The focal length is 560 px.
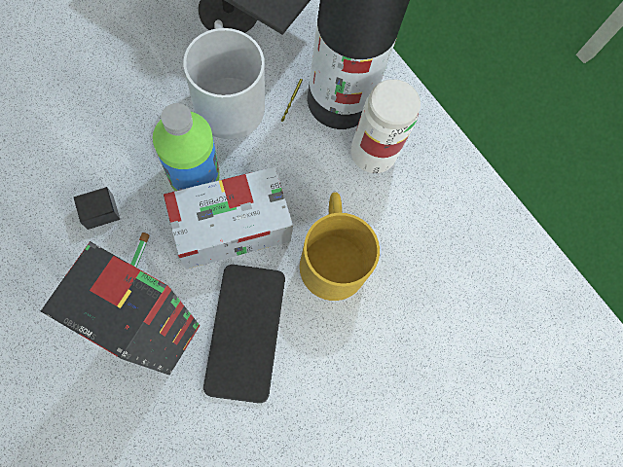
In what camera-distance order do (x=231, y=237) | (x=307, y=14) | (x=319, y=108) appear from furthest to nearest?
(x=307, y=14)
(x=319, y=108)
(x=231, y=237)

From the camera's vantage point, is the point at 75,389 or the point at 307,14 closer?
the point at 75,389

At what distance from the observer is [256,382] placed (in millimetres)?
624

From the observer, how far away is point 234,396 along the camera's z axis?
2.027ft

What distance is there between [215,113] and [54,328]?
30.9 cm

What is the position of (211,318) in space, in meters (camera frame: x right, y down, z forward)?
(-0.116, 0.099, 0.650)

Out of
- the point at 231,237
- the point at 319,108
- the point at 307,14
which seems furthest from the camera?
the point at 307,14

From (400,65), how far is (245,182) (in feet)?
0.97

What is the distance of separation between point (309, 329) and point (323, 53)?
312mm

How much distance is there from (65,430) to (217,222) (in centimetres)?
27.9

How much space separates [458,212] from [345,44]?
267 millimetres

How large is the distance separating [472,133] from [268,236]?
4.157ft

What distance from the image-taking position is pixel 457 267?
2.269 ft

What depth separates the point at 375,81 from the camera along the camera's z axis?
645 millimetres

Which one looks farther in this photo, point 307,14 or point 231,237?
point 307,14

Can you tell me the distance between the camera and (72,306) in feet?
1.39

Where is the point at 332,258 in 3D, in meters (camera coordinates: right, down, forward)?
(0.025, 0.030, 0.679)

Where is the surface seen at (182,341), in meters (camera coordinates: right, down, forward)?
(-0.138, 0.115, 0.596)

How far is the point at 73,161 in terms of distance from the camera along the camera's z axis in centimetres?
69.4

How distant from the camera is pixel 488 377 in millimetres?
654

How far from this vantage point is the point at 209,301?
0.66m

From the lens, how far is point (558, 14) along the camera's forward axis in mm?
1899
